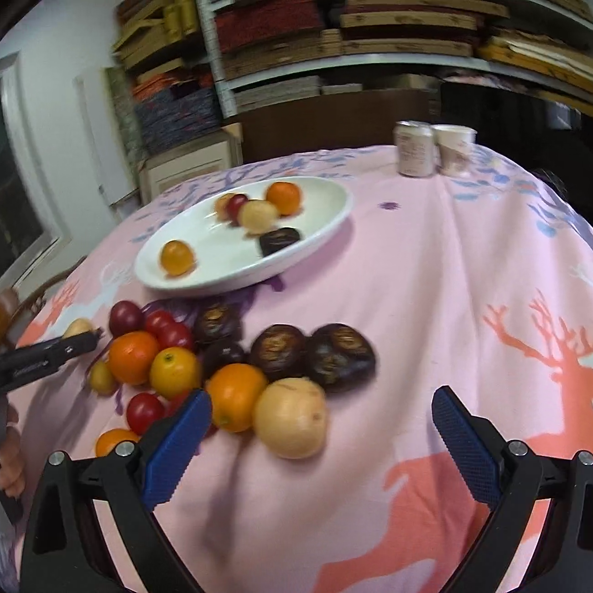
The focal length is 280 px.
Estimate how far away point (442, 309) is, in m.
0.18
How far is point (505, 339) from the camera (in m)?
0.16
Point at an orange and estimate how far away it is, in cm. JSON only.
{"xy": [236, 396], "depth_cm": 13.4}
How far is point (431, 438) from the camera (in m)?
0.12
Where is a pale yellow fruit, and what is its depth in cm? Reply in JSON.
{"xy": [290, 418], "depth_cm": 12.1}
